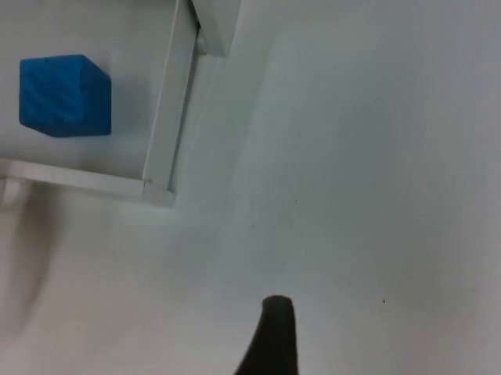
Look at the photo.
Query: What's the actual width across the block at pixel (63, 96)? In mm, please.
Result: 68 mm.
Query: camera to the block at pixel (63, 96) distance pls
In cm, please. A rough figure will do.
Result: 35 cm.
